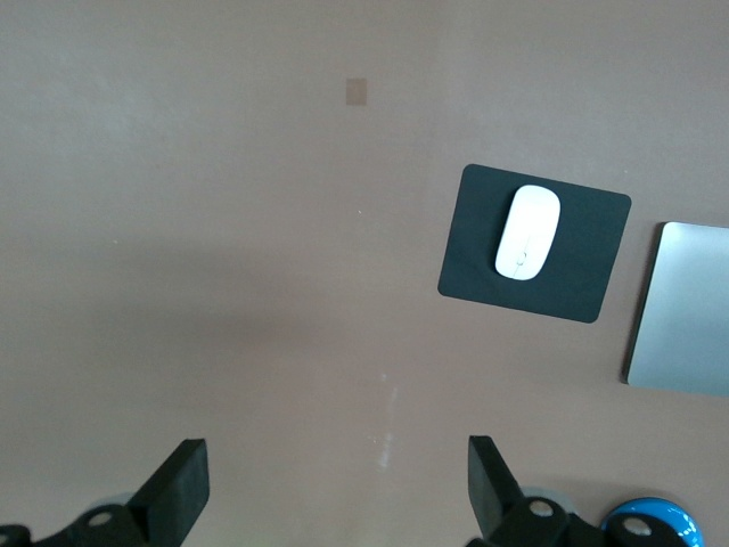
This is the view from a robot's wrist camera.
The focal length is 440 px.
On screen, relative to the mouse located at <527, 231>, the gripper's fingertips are lower.
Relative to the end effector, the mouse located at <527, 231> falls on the right.
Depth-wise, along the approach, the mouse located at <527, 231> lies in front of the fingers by 0.361 meters.
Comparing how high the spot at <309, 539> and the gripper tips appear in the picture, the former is lower.
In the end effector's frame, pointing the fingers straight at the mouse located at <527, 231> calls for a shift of 0.197 meters to the right and 0.085 meters up.
